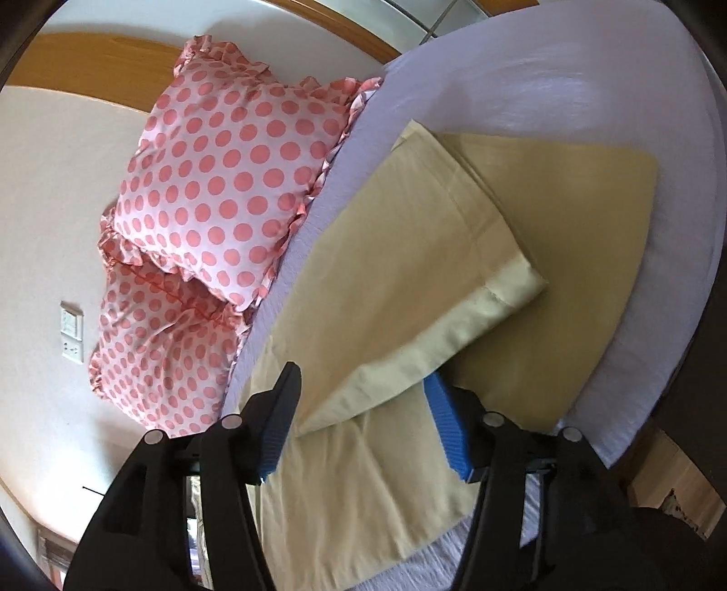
Point to the pants. [409, 282]
So how far away from us is pixel [340, 169] in this picture? Reply in plain English. Looks like 34.1 cm.
So is pixel [153, 223] further from the camera than 20 cm, would you say? yes
